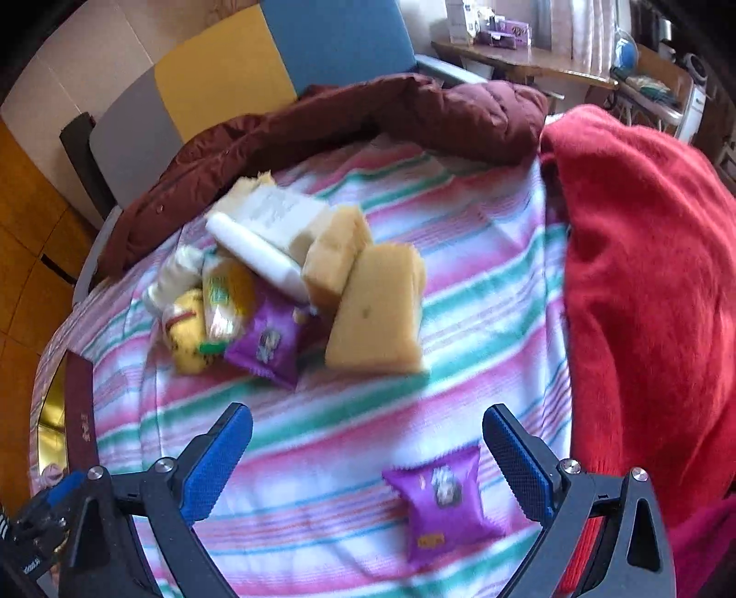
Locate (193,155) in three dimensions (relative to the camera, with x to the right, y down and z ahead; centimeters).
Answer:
(-30.5, -29.4, 36.5)

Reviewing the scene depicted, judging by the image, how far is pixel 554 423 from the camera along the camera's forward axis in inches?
5.44

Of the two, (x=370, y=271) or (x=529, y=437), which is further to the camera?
(x=370, y=271)

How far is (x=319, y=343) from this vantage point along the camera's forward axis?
21.4 cm

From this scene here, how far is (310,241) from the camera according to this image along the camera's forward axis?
203 mm

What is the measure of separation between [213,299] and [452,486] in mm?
214

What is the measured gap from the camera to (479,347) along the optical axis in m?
0.186

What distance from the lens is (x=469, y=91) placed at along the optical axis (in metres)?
0.229

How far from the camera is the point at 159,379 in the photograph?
22.7cm

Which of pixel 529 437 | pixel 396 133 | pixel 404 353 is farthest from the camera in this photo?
pixel 396 133

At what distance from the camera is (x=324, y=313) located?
20.5 cm

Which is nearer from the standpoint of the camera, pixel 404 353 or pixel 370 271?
pixel 404 353

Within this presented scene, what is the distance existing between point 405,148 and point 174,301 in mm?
315

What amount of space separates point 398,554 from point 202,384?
20.5cm

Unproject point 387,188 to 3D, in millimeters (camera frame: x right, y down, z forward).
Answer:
(22, -143, 279)

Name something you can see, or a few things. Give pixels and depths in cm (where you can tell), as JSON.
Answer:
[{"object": "smaller sponge", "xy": [335, 258], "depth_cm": 16.6}, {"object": "red blanket", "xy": [644, 275]}, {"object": "big yellow sponge", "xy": [376, 313], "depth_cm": 15.8}, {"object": "white tube", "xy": [258, 253], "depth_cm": 18.5}, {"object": "lone purple snack packet", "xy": [442, 497], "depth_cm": 12.3}, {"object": "yellow plush", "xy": [185, 330], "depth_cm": 19.0}]

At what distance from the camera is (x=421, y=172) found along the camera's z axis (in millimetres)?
280

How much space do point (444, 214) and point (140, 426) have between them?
1.241ft
